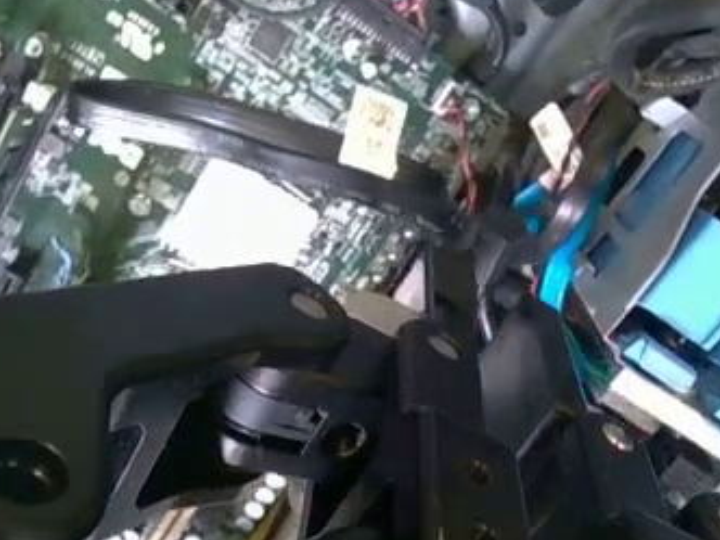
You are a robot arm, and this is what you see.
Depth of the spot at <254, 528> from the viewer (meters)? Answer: ~0.372 m
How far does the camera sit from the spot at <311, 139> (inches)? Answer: ~7.8 in
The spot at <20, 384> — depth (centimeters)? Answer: ~7.7 cm
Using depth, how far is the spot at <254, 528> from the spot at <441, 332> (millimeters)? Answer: ~277 mm
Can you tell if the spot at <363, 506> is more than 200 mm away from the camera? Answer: nope
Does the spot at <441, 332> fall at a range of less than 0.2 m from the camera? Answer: yep
